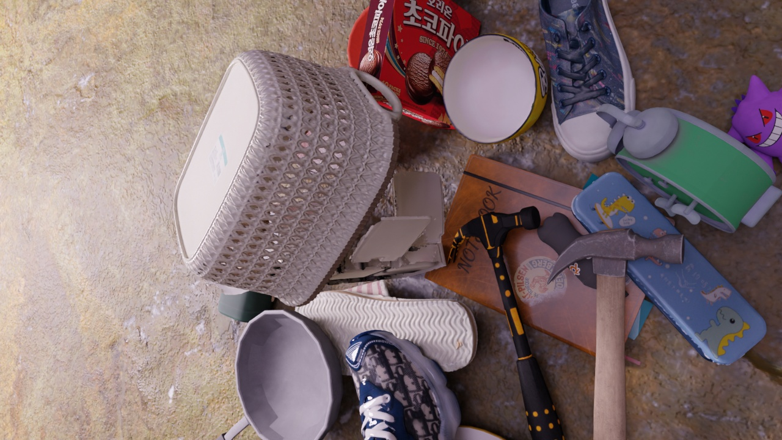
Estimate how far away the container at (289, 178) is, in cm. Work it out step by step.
Opposite edges: (331, 66), (238, 288)
Physical size parallel to the image plane ≈ 23.7 cm
Apparent size = √((331 − 238)² + (288 − 66)²) = 241 px
Focal length ≈ 560 px
Depth = focal length × physical size ÷ apparent size = 560 × 23.7 ÷ 241 = 55.1 cm
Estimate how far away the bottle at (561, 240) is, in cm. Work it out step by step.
Opposite edges: (538, 227), (596, 287)
Physical size parallel to the image plane ≈ 8.6 cm
Apparent size = √((596 − 538)² + (287 − 227)²) = 83 px
Depth = focal length × physical size ÷ apparent size = 560 × 8.6 ÷ 83 = 58.0 cm
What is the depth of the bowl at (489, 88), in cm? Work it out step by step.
Opposite edges: (495, 33), (495, 143)
Physical size parallel to the image plane ≈ 12.3 cm
Apparent size = 143 − 33 = 110 px
Depth = focal length × physical size ÷ apparent size = 560 × 12.3 ÷ 110 = 62.6 cm
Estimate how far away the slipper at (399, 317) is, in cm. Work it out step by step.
Opposite edges: (295, 310), (477, 334)
Physical size parallel to the image plane ≈ 22.5 cm
Apparent size = √((477 − 295)² + (334 − 310)²) = 184 px
Depth = focal length × physical size ÷ apparent size = 560 × 22.5 ÷ 184 = 68.5 cm
